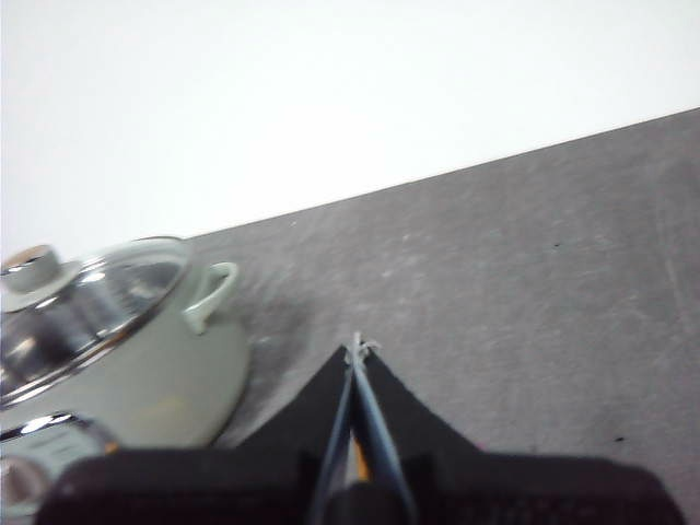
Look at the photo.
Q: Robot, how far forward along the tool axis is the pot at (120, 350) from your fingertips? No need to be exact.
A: About 7 inches.
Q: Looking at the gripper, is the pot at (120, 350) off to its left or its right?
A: Left.
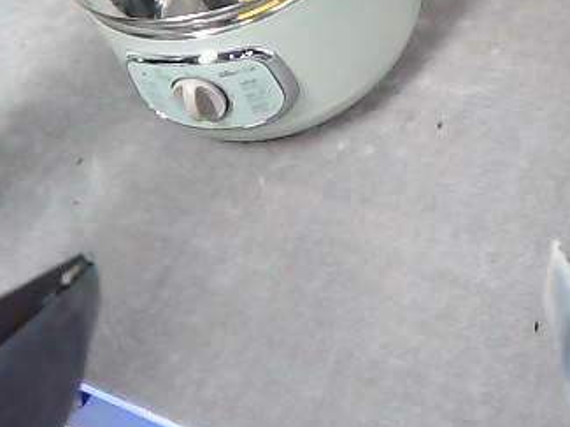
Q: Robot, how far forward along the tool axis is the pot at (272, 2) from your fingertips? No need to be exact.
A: About 15 inches.
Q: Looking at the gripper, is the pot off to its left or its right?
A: Left.
